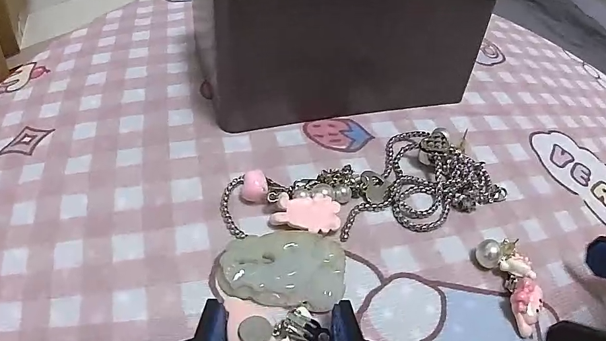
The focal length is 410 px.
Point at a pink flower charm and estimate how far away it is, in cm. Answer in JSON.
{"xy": [310, 211], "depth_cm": 14.9}
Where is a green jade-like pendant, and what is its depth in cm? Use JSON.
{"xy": [280, 270], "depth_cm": 13.5}
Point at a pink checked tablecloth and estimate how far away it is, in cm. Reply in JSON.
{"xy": [79, 234], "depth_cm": 14.3}
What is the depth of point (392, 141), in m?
0.183
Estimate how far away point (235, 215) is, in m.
0.153
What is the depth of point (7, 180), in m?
0.158
